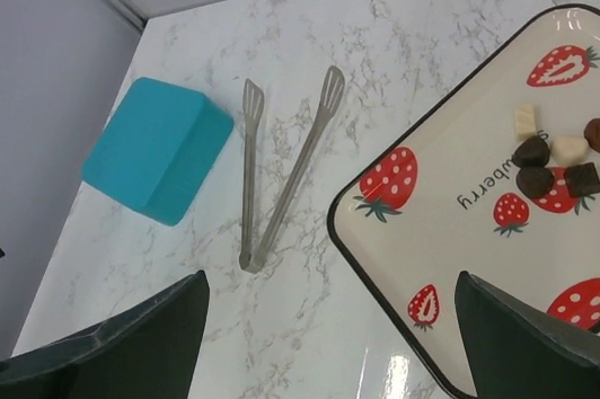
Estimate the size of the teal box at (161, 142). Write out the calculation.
Physical size ≈ 17.8 cm
Edge pixels: (125, 204), (192, 90)
Apparent size = sqrt((192 - 125)^2 + (204 - 90)^2) = 132 px
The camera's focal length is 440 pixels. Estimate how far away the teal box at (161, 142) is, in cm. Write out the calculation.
Distance = focal length * physical size / apparent size = 440 * 17.8 / 132 = 59.3 cm
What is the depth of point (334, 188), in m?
0.521
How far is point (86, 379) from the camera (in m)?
0.077
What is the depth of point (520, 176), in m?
0.416
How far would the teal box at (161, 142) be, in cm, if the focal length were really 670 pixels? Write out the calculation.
Distance = focal length * physical size / apparent size = 670 * 17.8 / 132 = 90.3 cm
